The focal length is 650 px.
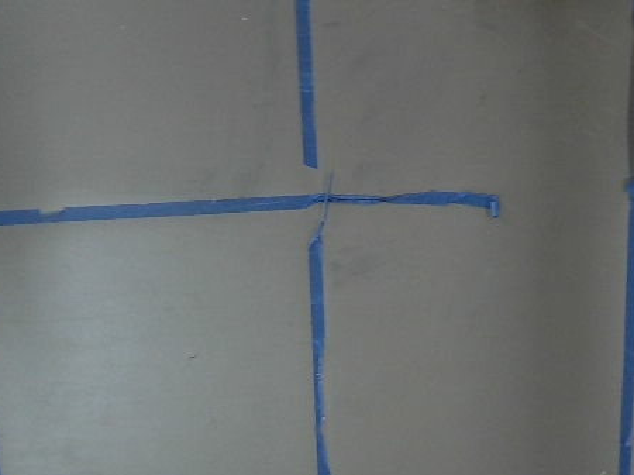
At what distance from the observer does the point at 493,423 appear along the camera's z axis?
0.490 m

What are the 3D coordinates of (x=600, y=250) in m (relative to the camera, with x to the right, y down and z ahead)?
(0.210, 0.009, 0.477)

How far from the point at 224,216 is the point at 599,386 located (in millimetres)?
311

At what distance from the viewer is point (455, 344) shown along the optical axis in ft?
1.583

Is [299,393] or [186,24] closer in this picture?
[186,24]

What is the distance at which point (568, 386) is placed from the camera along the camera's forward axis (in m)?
0.488

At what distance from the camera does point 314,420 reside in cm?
48.6

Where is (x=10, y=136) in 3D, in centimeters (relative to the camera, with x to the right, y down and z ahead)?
(-20.9, -6.9, 45.8)

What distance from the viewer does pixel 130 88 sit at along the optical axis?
0.456 m

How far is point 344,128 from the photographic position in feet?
1.520

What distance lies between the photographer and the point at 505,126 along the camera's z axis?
0.466 meters

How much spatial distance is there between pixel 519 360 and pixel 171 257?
0.268 metres

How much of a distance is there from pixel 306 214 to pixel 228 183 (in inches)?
2.30

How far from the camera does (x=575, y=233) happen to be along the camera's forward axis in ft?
1.560

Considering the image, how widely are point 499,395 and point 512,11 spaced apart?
27.8 centimetres

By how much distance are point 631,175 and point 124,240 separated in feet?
1.208

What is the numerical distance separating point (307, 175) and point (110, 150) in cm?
13.7

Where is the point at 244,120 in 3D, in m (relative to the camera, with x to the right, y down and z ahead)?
(-0.050, -0.081, 0.461)

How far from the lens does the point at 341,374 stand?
0.483 metres
